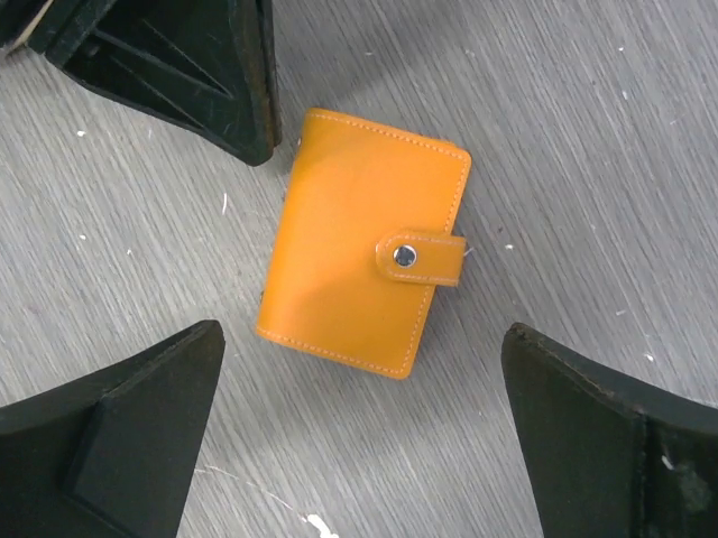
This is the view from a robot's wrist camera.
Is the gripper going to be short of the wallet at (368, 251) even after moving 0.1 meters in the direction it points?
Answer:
Nope.
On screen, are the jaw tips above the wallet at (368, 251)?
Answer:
Nope.
